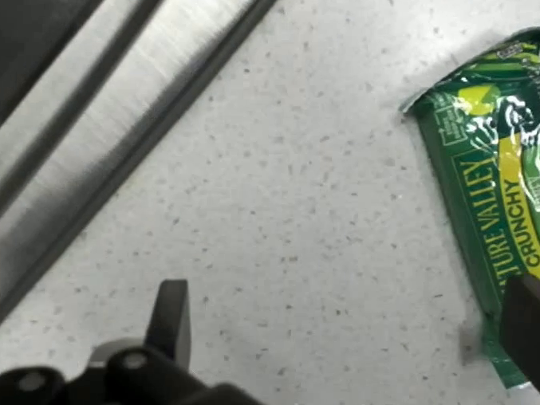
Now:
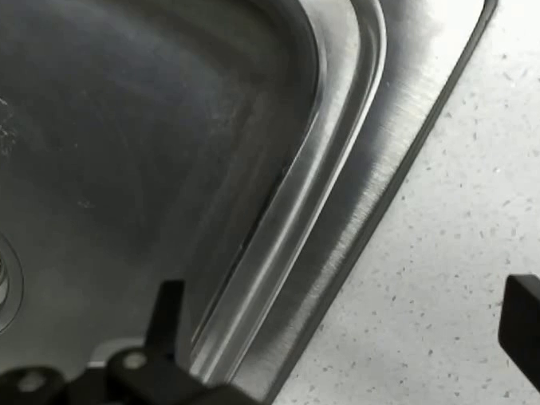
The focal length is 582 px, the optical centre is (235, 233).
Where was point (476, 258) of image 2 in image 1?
[278, 197]
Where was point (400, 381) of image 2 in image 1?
hidden
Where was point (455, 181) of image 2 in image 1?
[274, 95]
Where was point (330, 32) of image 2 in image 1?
out of view
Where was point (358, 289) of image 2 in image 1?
[136, 198]
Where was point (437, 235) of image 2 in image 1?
[240, 156]
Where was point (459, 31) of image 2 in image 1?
out of view
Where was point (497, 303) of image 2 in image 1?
[291, 258]
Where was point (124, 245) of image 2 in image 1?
out of view
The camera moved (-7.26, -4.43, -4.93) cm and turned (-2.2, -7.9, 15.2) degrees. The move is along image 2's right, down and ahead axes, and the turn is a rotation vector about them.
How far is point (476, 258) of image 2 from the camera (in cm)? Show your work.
Match in image 1: (278, 197)
Lens distortion: small
Corrected for the turn = (278, 197) rotated by (2.2, 7.9, -15.2) degrees = (345, 153)
Shift in x = 345 - 476 = -131 px
Pixels from centre = 345 - 235 = 110 px
Depth = (focal length · move right - pixels from centre · move ahead) / shift = (582 · (-7.26) - 110 · (-4.93)) / (-131) = (-4225.32 - (-542.3)) / (-131) = -3683.02 / (-131) = 28.1 cm
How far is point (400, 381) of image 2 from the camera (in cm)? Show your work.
Match in image 1: hidden, so can't triangulate
Depth ≈ 30.5 cm
